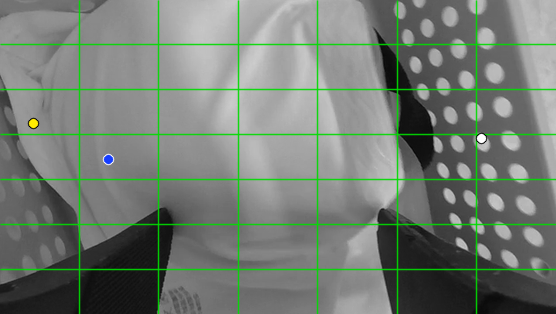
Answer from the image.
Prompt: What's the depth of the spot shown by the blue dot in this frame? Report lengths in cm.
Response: approx. 13.3 cm

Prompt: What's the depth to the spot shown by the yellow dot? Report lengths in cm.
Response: approx. 14.7 cm

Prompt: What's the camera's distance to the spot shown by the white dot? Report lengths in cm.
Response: approx. 17.4 cm

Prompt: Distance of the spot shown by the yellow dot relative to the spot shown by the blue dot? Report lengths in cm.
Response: approx. 4.1 cm

